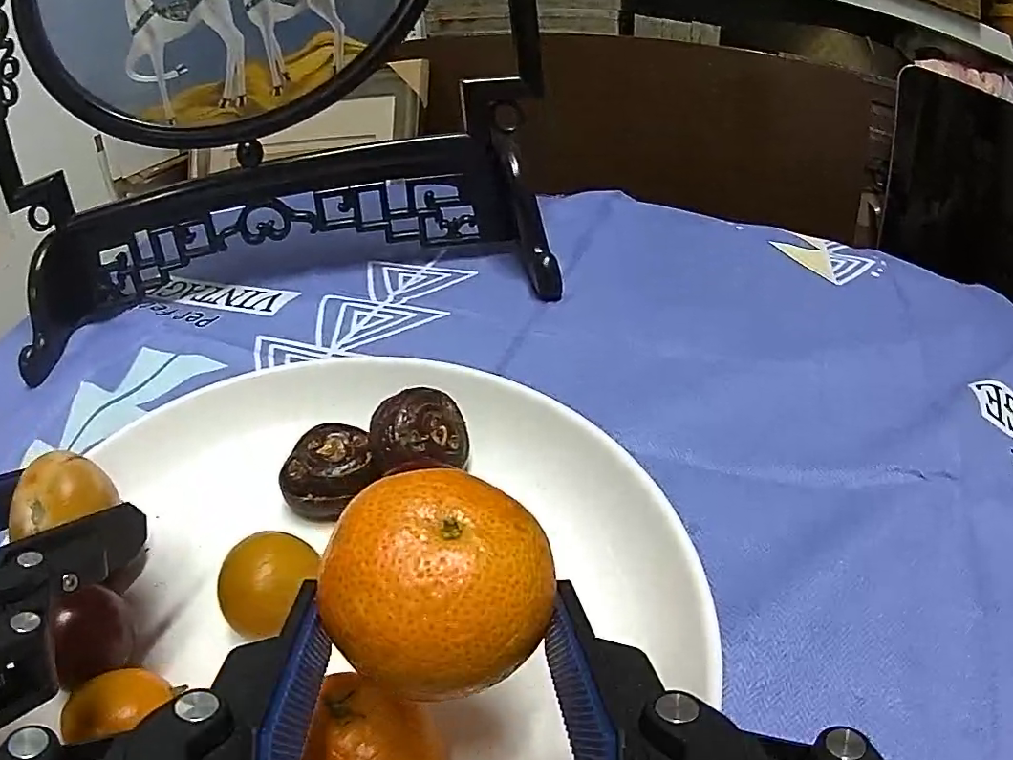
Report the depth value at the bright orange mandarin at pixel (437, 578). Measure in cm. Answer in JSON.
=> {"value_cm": 10}
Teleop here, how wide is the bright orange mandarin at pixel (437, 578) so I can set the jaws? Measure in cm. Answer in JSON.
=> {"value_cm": 4}
